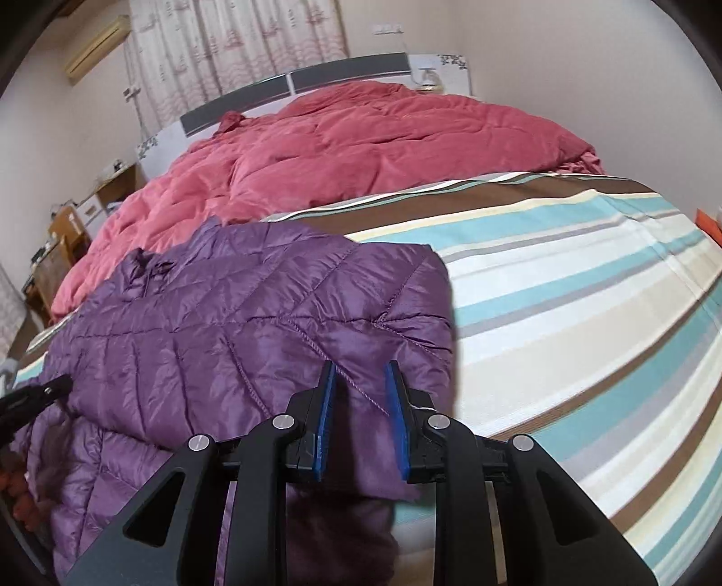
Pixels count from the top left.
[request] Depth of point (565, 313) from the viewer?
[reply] Somewhere near 168 millimeters.
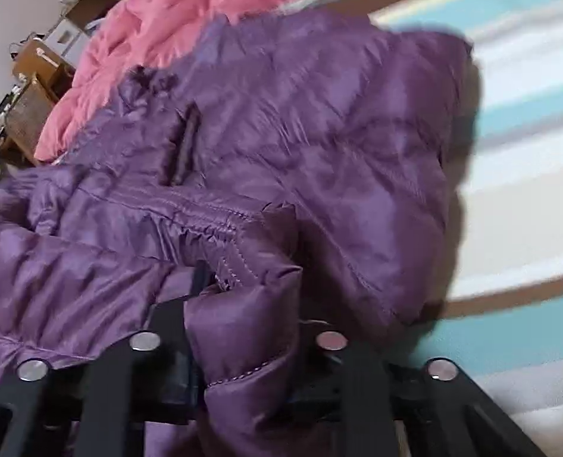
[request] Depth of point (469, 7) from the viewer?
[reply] Somewhere near 193 millimeters.
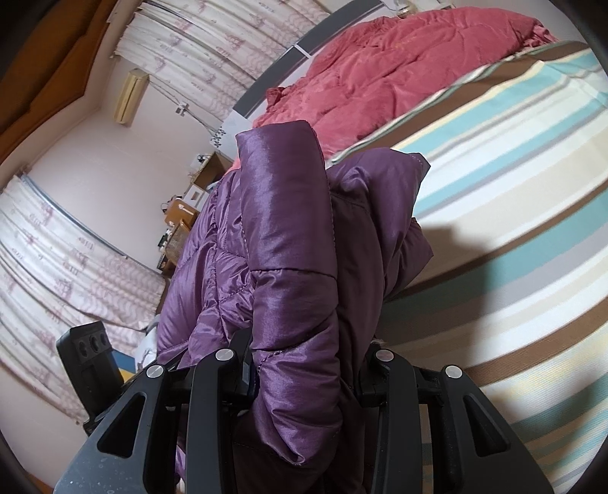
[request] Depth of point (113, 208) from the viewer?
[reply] Somewhere near 1796 millimeters.
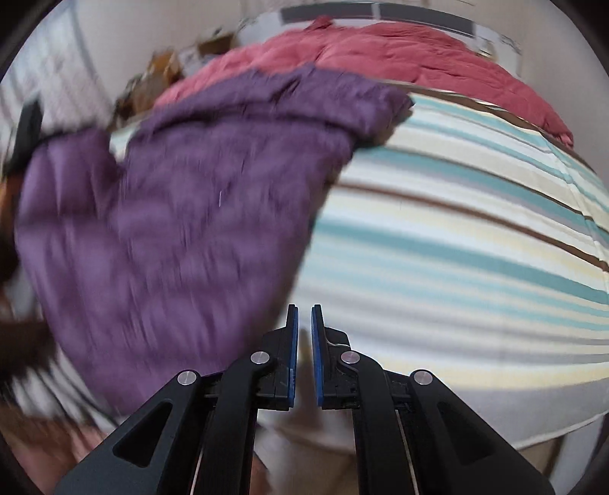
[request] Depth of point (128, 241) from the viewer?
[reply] Somewhere near 170 millimeters.
